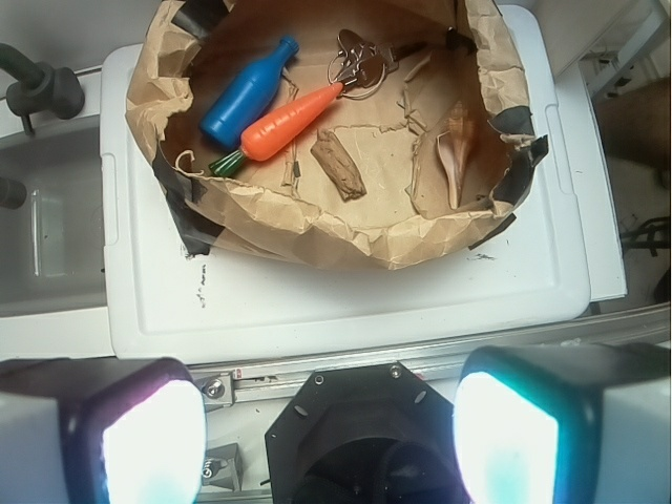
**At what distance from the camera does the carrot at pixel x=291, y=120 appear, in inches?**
11.1 in.

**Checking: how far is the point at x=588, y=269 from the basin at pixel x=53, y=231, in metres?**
0.484 m.

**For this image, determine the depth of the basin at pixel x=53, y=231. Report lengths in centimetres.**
30.2 cm.

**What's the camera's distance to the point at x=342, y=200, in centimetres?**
30.0 cm.

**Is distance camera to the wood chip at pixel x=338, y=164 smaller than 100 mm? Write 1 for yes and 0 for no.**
0

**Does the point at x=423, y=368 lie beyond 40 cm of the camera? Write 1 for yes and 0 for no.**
0

